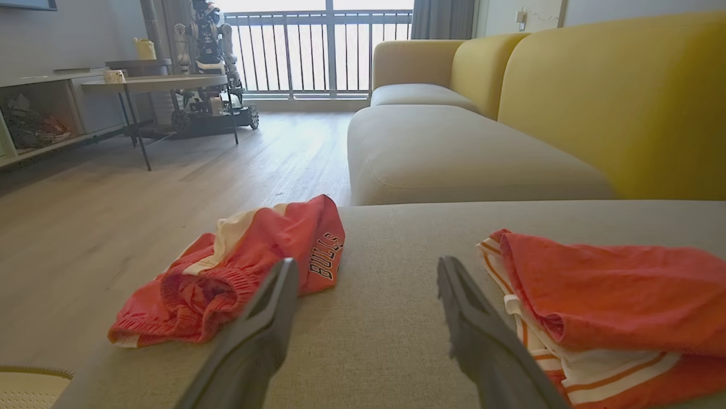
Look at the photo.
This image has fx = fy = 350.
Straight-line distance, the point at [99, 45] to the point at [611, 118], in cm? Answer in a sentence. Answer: distance from the point at [99, 45] to the point at [611, 118] is roughly 340.5 centimetres
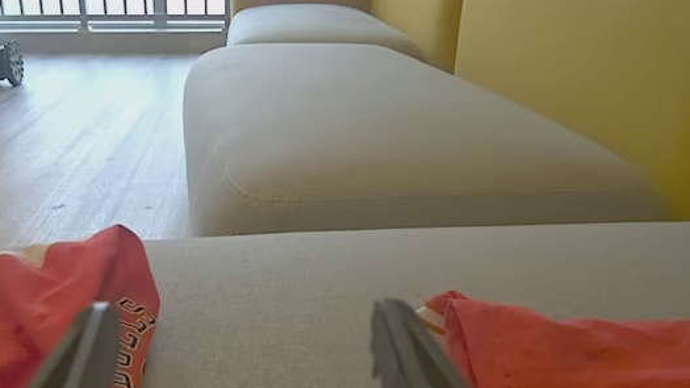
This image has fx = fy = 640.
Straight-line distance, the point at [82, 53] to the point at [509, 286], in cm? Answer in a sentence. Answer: distance from the point at [82, 53] to the point at [509, 286] is roughly 389.5 centimetres
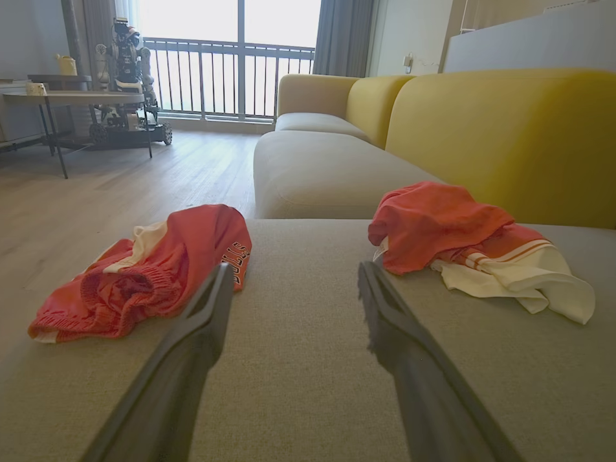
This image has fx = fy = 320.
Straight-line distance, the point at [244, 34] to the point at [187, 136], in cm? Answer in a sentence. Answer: distance from the point at [244, 34] to the point at [187, 136] is roughly 143.6 centimetres
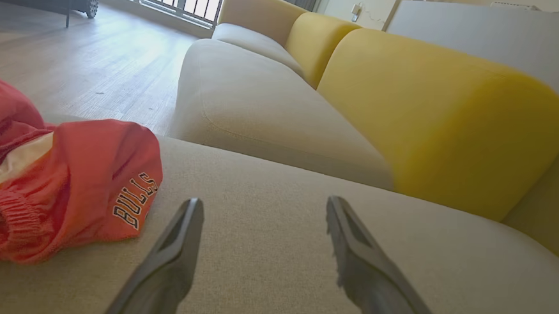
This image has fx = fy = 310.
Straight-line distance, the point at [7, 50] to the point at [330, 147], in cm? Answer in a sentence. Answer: distance from the point at [7, 50] to the point at [330, 147] is roughly 166.8 centimetres
